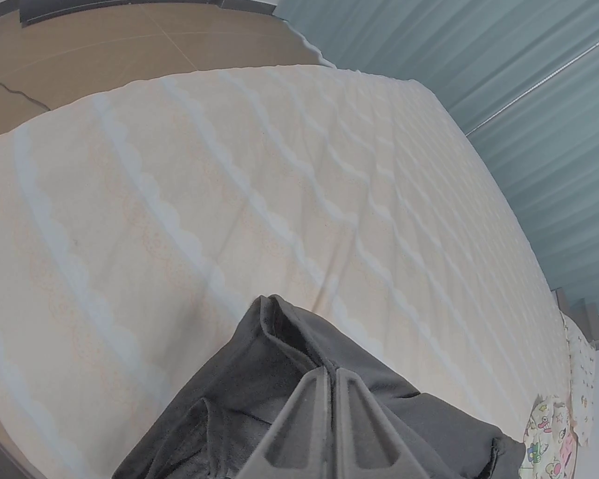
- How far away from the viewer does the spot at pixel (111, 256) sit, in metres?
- I'd say 0.146 m.
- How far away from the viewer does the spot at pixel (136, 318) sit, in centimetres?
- 14.0 cm, roughly.
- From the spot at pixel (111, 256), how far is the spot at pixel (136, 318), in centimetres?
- ~4.6 cm
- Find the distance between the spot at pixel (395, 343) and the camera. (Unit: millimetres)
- 233 mm, roughly.
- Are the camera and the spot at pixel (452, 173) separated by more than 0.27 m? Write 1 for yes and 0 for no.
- 1
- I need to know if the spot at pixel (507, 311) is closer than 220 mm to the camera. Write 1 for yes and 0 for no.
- 0
